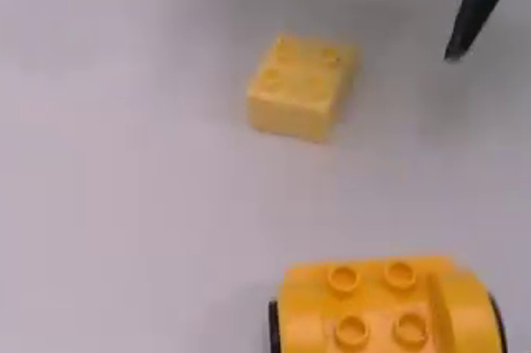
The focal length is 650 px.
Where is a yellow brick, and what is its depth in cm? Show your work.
Pixel: (300, 84)
Edges: (291, 134), (310, 41)
Span in pixels = √((310 − 291)² + (134 − 41)²) = 95 px
Actual span ≈ 3.8 cm
Depth = focal length × actual span ÷ span in pixels = 650 × 3.8 ÷ 95 = 26.0 cm
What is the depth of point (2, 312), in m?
0.22
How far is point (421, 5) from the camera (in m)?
0.29
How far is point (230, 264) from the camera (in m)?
0.22
